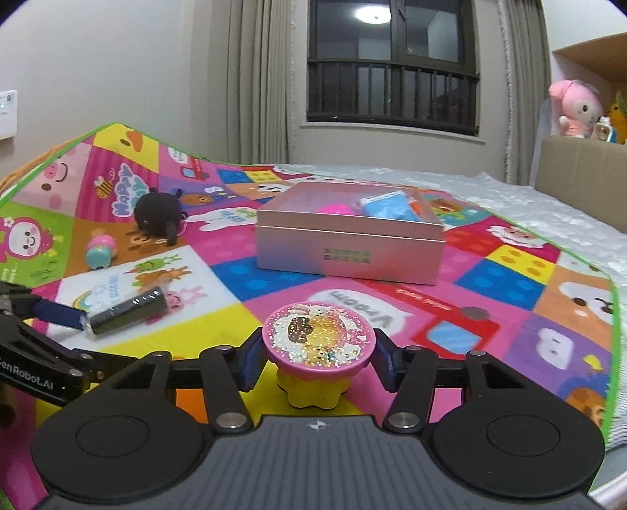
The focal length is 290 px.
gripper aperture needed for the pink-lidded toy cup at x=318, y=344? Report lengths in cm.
4.1
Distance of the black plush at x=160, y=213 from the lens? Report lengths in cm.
41.2
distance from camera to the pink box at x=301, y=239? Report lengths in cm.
30.3
